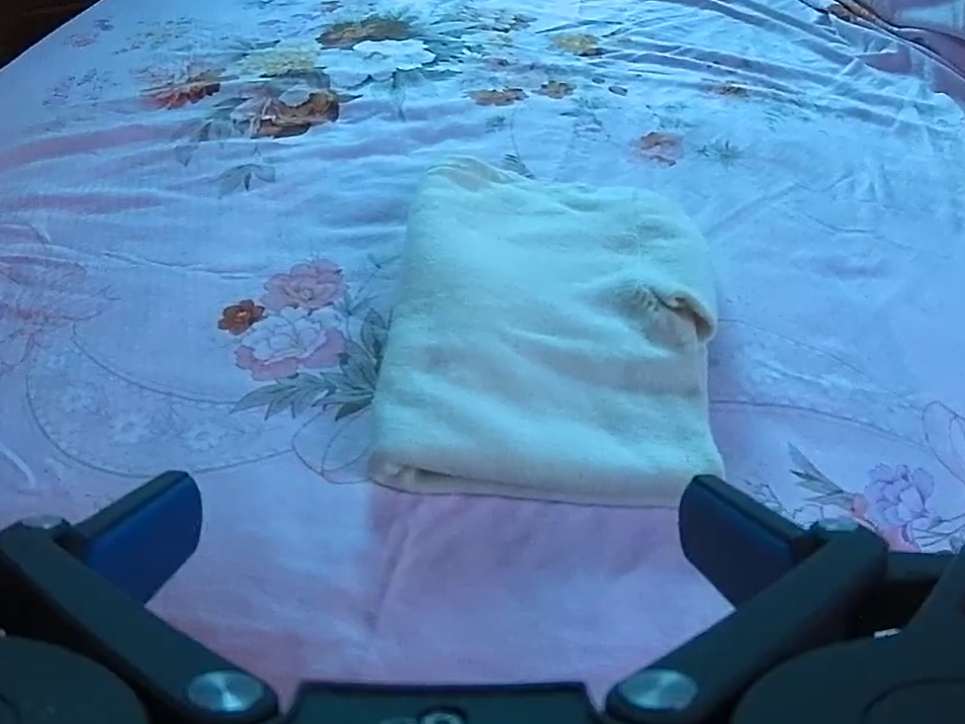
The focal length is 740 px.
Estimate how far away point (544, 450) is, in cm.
36.2
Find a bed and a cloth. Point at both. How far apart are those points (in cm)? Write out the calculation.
Bed: at (19, 248), depth: about 54.9 cm
Cloth: at (547, 342), depth: about 41.2 cm
Gap in the image plane: about 42.4 cm
Depth gap = 54.9 - 41.2 = 13.7 cm
Distance = sqrt(gap in the image plane^2 + depth gap^2) = sqrt(42.4^2 + 13.7^2) = 44.6 cm
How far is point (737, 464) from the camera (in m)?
0.379
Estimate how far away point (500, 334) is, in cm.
41.2
